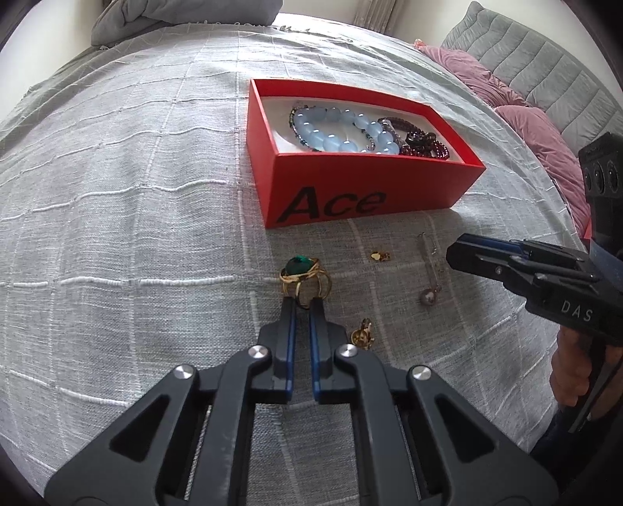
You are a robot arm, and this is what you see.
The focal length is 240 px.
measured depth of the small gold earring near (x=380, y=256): 5.9 inches
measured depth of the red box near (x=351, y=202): 5.7 inches
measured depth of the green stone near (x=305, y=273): 4.9 inches
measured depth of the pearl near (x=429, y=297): 5.4 inches
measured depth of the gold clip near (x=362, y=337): 4.8 inches
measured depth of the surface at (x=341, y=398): 2.6 inches
